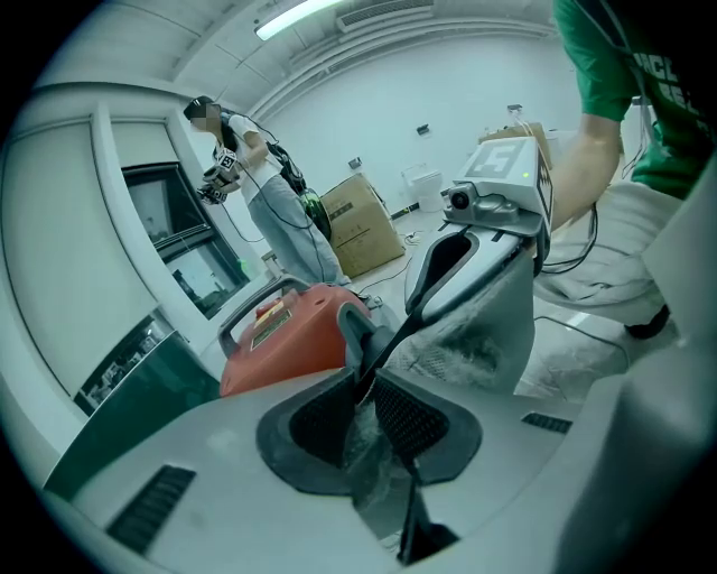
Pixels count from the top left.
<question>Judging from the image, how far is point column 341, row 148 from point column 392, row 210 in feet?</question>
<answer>4.0 feet.</answer>
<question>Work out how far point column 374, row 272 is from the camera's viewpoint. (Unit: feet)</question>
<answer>4.2 feet.</answer>
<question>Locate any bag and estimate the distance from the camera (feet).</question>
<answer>column 482, row 326, 0.3 feet</answer>
